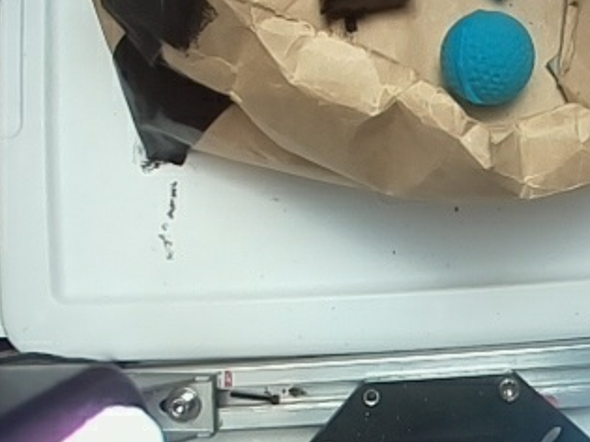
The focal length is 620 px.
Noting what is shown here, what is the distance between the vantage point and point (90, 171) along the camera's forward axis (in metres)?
0.302

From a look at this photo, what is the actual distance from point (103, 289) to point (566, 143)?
217 millimetres

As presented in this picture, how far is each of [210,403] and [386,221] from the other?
0.115 metres

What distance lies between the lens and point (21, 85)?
30.5 cm

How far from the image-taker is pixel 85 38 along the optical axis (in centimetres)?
30.3

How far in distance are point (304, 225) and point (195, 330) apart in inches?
2.73

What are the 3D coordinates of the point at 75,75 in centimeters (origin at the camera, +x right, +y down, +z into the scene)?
(-10.6, -7.0, 30.4)

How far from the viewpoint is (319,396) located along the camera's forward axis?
0.285 metres

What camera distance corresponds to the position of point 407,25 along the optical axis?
288 millimetres

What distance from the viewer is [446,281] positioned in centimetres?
28.0

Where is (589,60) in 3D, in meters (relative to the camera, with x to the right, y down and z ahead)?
(0.138, -0.076, 0.275)

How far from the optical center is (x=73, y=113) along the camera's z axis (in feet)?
0.995

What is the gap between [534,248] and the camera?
27.5 cm

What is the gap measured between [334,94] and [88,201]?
6.56 inches

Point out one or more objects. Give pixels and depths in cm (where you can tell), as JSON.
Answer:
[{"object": "blue ball", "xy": [489, 58], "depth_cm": 25.4}, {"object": "metal rail", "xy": [416, 368]}, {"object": "white lid", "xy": [416, 261], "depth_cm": 28.2}, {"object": "crumpled brown paper bowl", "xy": [343, 111]}]
